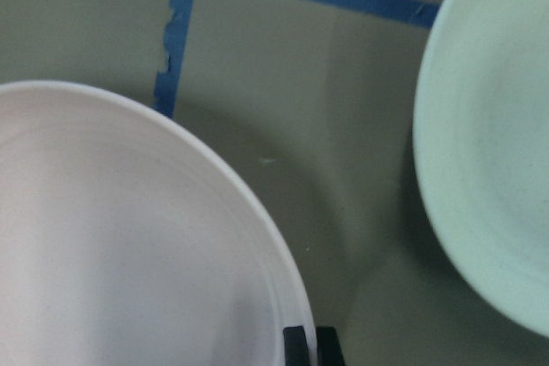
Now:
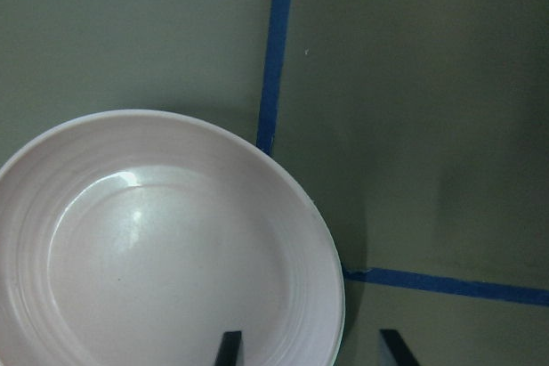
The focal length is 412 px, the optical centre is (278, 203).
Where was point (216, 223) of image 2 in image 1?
out of view
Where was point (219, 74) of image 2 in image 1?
out of view
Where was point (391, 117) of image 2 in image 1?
out of view
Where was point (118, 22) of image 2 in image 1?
out of view
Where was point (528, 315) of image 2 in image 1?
out of view
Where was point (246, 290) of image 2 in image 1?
out of view
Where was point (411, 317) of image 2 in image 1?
out of view
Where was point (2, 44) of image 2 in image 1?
out of view
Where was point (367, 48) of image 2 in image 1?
out of view
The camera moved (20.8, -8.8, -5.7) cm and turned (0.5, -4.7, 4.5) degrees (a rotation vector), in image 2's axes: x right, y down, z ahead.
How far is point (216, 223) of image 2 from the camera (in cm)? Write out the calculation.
Same point in image 1: out of view, so can't triangulate
Depth ≈ 24.6 cm
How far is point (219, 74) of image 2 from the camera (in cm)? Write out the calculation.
Same point in image 1: out of view, so can't triangulate
Depth ≈ 23.9 cm
